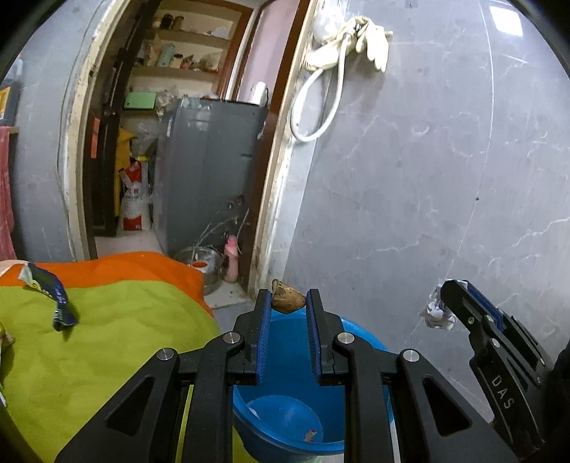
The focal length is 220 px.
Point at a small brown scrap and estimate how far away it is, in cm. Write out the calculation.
Location: (287, 301)
Edges: (271, 291), (301, 308)
Size in the image = √((301 − 271)² + (308 − 291)²) = 34 px
True size ≈ 2.0 cm
Distance = focal length × true size ÷ size in the image = 220 × 2.0 ÷ 34 = 12.9 cm
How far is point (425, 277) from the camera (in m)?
0.480
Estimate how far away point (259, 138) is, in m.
1.031
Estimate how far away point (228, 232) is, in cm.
108.1
